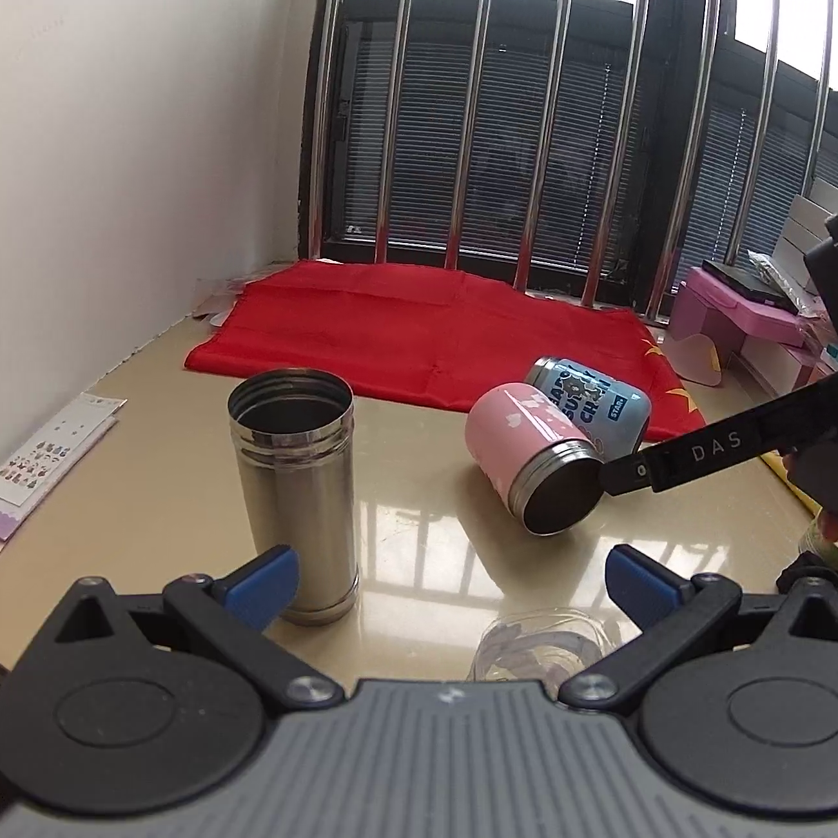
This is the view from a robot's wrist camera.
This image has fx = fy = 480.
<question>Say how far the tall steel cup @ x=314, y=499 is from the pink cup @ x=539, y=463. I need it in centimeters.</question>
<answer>roughly 16.8 cm</answer>
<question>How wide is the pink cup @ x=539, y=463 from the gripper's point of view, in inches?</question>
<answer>roughly 3.0 in</answer>
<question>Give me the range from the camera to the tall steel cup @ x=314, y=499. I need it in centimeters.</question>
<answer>roughly 22.9 cm</answer>
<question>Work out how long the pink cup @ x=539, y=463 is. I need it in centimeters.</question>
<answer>roughly 12.8 cm</answer>
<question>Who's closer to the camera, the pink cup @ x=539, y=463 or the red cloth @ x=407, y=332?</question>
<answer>the pink cup</answer>
